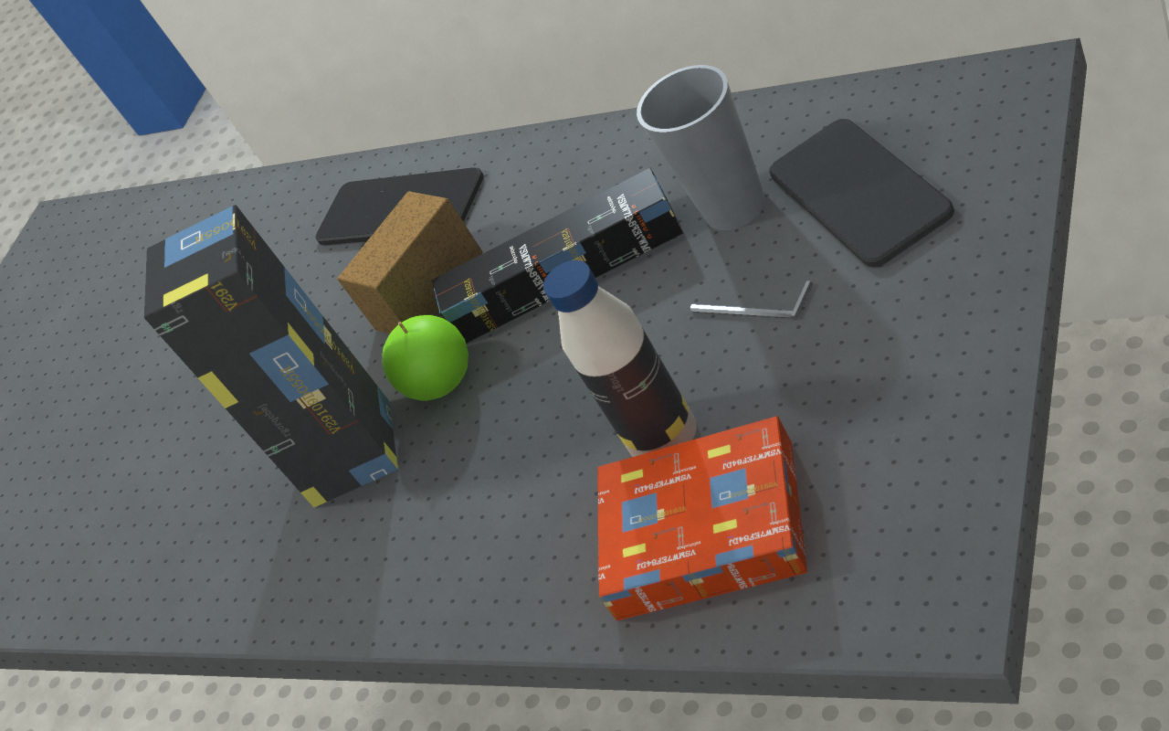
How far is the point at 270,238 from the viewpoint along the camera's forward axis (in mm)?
1387

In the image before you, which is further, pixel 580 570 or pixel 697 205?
pixel 697 205

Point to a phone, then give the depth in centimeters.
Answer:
[861, 192], 110.2 centimeters

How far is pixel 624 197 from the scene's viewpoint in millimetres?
1159

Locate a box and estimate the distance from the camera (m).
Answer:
(268, 356), 1.037 m

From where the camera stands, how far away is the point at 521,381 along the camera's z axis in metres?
1.133

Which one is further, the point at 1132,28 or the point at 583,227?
the point at 1132,28

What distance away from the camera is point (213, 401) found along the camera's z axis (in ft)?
4.160

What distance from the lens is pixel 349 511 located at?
3.671ft

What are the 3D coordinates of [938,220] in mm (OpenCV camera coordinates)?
(234, -96, 1056)

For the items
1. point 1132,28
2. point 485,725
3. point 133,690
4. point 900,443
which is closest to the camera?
point 900,443

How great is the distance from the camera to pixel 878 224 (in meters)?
1.075

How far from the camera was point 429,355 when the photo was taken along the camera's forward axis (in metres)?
1.118

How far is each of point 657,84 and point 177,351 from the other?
0.374 m

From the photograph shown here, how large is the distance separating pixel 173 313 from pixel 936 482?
1.571 ft

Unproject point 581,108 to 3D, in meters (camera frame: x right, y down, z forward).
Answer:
(-0.003, -0.278, 1.723)

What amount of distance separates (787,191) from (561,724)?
2.593 feet

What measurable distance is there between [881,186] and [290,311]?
410 millimetres

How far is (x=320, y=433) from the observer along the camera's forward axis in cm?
108.9
